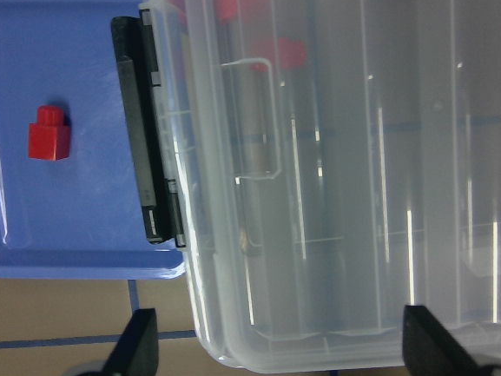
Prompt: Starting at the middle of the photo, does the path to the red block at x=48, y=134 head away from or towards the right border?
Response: away from

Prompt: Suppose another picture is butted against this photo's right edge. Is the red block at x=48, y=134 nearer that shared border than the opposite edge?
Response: no

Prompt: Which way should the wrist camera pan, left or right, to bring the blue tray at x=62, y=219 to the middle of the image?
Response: left

